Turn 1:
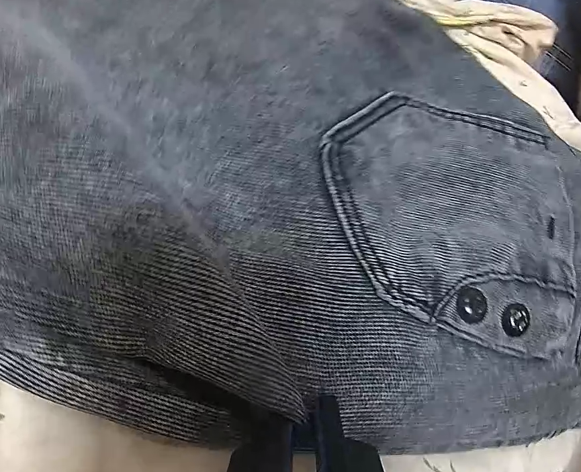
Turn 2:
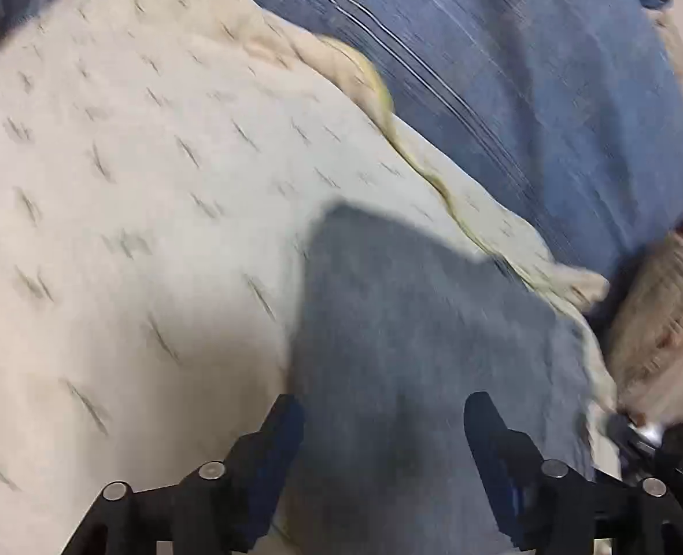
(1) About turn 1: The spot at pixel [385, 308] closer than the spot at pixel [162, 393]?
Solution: no
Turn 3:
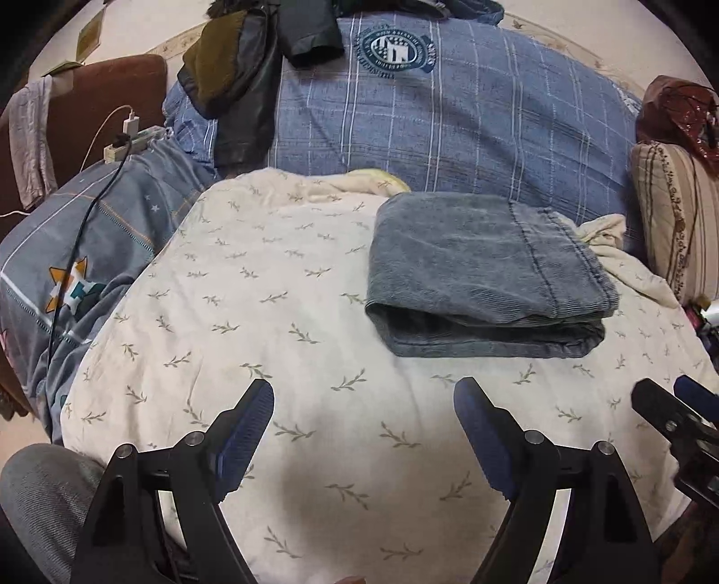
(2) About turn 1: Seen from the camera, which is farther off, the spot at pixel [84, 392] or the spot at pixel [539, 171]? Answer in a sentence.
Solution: The spot at pixel [539, 171], it's more distant.
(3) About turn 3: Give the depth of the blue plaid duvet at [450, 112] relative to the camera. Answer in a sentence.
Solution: The blue plaid duvet at [450, 112] sits about 15.1 inches away.
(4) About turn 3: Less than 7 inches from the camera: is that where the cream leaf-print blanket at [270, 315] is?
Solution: no
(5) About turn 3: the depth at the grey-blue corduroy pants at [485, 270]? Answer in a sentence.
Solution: That's 8.2 inches.
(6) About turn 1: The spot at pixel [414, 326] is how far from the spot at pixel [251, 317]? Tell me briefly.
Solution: Roughly 2.1 inches.
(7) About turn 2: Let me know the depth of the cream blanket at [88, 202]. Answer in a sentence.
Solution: I'd estimate 5.4 inches.
